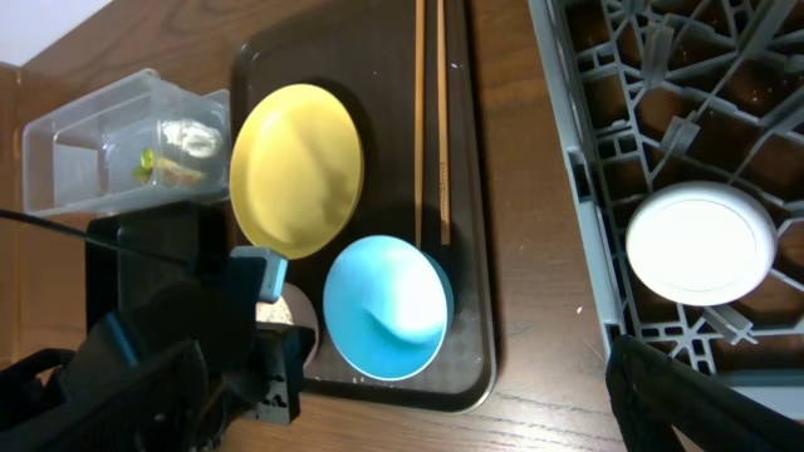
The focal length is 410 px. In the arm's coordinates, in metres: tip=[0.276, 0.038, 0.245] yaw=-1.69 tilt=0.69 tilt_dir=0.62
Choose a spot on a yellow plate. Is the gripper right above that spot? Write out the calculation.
Yellow plate: at (297, 158)
Going straight down, the gripper lands at: (558, 286)
Gap right in the image ≈ -0.267 m
Gap up in the image ≈ 0.126 m
Image right, in the arm's axes = (cos(yaw), sin(yaw)) = (cos(-1.69), sin(-1.69)) = (-0.119, -0.993)
Image up, in the arm's axes = (-sin(yaw), cos(yaw)) = (0.993, -0.119)
Move = gap right * image right + gap up * image up = -0.267 * (-0.119, -0.993) + 0.126 * (0.993, -0.119) = (0.157, 0.250) m
Goal = tip + move = (0.276, 0.038) + (0.157, 0.250) = (0.433, 0.288) m
Length of the move = sqrt(0.157^2 + 0.250^2) = 0.295 m
Lined up (within 0.02 m)? 0.295 >= 0.02, so no
